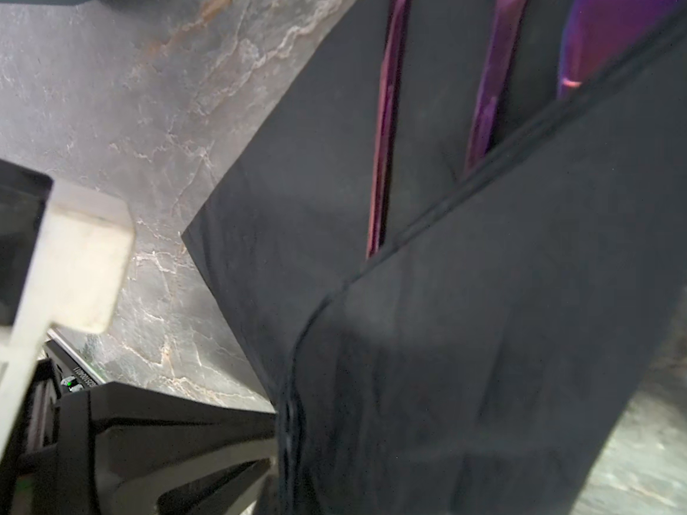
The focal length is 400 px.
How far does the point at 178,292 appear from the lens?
213mm

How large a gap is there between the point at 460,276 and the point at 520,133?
3.7 centimetres

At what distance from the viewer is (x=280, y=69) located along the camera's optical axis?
0.446 ft

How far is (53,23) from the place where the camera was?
0.727ft

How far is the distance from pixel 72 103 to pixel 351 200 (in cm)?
21.6

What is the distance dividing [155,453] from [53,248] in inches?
2.75

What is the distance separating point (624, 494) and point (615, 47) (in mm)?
98

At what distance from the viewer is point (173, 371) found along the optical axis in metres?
0.24

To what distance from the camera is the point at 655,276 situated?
0.09 meters

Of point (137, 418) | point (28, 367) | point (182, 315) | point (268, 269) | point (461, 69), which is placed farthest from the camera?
point (182, 315)

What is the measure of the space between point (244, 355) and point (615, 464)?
14.3 centimetres

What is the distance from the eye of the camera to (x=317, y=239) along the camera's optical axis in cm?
14.2

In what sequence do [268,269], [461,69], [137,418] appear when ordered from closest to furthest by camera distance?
[461,69] → [137,418] → [268,269]

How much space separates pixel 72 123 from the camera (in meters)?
0.24

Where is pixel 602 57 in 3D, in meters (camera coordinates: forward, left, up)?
(0.089, -0.050, 0.037)

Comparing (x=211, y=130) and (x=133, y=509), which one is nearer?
(x=133, y=509)

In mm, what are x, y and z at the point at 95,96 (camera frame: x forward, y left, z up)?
(213, 144, 88)

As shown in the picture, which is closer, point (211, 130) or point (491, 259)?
point (491, 259)

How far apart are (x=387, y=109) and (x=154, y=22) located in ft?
0.41

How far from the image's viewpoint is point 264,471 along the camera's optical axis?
15.2 cm

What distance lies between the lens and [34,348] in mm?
83

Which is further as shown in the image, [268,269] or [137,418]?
[268,269]

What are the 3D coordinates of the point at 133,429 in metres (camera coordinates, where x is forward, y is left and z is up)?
(0.119, 0.069, -0.053)
